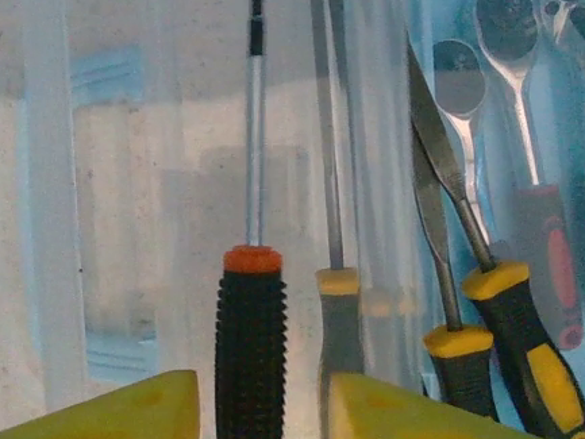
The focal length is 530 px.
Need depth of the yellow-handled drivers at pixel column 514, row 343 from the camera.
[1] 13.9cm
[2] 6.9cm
1
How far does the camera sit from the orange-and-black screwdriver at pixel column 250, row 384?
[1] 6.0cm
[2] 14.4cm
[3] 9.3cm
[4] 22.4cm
3
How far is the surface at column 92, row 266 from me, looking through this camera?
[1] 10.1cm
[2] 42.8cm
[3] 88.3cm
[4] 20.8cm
4
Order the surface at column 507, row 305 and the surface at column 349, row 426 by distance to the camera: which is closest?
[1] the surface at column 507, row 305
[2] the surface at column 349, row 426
2
